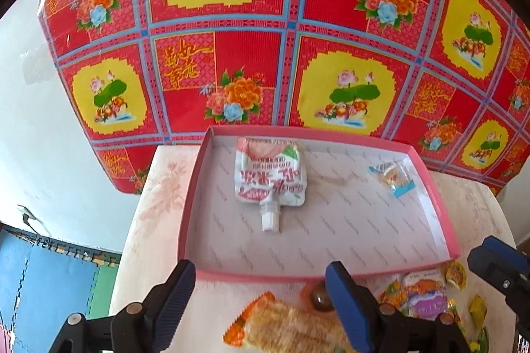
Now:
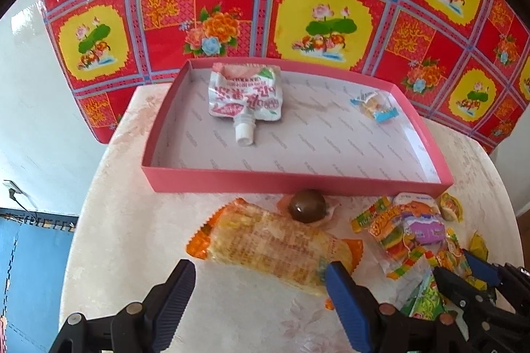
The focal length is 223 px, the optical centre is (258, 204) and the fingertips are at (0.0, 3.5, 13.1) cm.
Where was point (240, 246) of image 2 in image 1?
[270, 338]
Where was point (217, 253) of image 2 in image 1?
[250, 344]
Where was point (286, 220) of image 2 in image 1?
[309, 315]
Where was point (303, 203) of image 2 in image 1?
[323, 293]
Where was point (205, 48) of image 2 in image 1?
[226, 115]
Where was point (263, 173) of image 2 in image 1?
[290, 277]
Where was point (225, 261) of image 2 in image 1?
[257, 350]
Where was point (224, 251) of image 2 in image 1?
[257, 343]
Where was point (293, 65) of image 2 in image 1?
[315, 133]
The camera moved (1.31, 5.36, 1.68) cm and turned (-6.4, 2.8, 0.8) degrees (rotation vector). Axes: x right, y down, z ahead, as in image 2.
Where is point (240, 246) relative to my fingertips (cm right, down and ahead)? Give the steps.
In image 1: (270, 338)
Lens distortion: too large to triangulate
Depth by eye: about 12.7 cm
Right of the camera = (x - centre x) * depth / focal length = (240 - 258) * 12.7 / 223 = -1.0 cm
Down from the camera = (y - centre y) * depth / focal length = (246 - 204) * 12.7 / 223 = 2.4 cm
From the fingertips = (right, down, depth) - fingertips = (-1.0, 2.4, 12.7) - (0.0, 3.5, 13.1) = (-1.0, -1.1, -0.4) cm
Between the fingers? maybe
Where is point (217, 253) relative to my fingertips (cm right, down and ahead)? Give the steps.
In image 1: (250, 344)
Lens distortion: too large to triangulate
Depth by eye: about 12.6 cm
Right of the camera: about -2.4 cm
Down from the camera: about 2.9 cm
From the fingertips = (right, down, depth) - fingertips = (-2.4, 2.9, 12.6) - (0.0, 3.5, 13.1) = (-2.4, -0.6, -0.5) cm
Between the fingers? maybe
